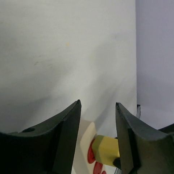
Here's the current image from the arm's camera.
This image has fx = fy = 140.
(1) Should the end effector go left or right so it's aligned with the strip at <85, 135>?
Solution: left
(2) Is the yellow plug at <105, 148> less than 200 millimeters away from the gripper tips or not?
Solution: yes
